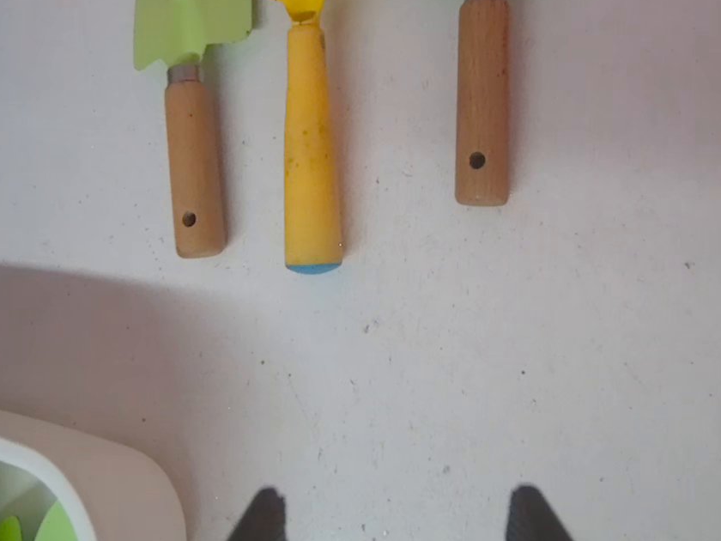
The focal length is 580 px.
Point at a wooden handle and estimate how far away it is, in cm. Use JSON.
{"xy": [189, 105], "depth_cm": 27.9}
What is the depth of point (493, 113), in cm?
23.3
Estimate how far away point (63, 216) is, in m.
0.32
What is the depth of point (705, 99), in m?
0.23
